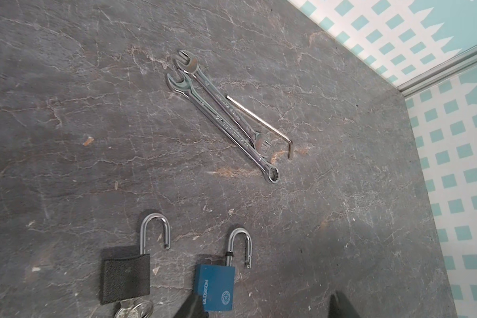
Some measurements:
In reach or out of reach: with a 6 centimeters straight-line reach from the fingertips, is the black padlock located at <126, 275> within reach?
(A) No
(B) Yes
A
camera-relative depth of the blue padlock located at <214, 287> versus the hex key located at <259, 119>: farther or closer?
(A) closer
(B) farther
A
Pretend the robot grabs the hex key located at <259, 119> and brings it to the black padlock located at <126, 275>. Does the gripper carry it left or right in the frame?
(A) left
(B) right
A
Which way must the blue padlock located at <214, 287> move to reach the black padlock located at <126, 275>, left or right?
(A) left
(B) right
A
